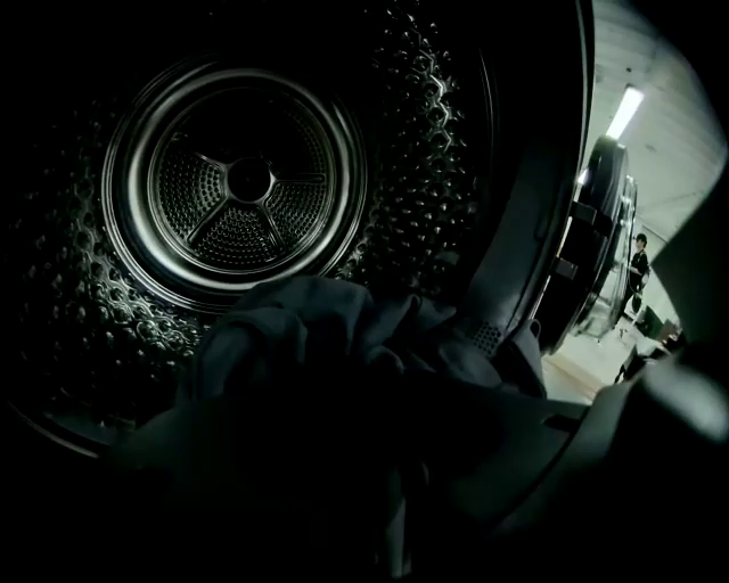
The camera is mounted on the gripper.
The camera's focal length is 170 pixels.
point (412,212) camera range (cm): 36.1
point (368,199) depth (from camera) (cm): 44.5
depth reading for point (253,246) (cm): 34.7
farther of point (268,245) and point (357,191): point (357,191)
